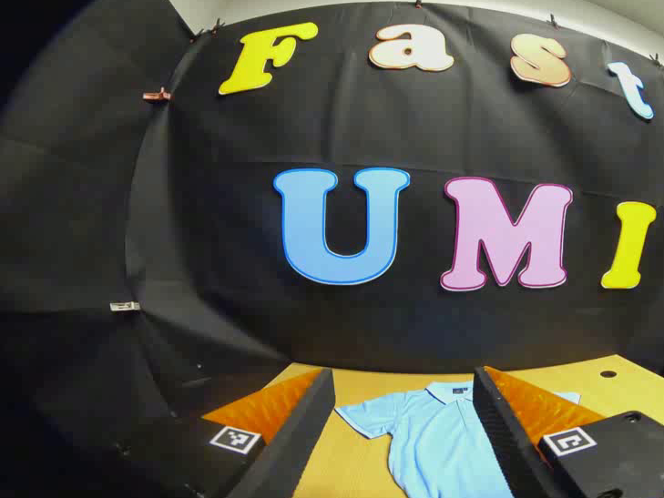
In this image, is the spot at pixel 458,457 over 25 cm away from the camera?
Yes
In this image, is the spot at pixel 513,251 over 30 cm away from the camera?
Yes
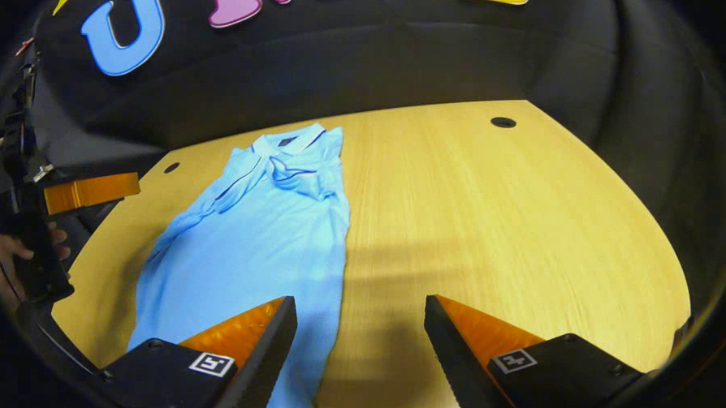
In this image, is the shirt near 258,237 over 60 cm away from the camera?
No
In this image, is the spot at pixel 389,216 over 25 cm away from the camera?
Yes
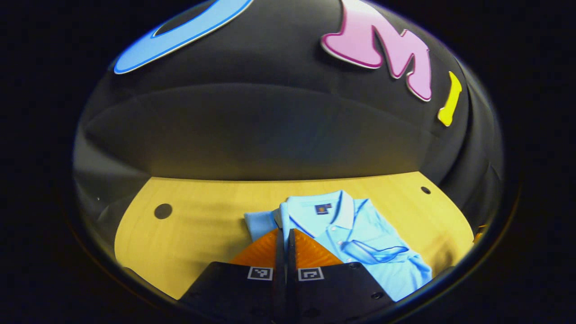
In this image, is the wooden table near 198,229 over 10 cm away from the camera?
Yes
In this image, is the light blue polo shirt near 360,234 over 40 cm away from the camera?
No
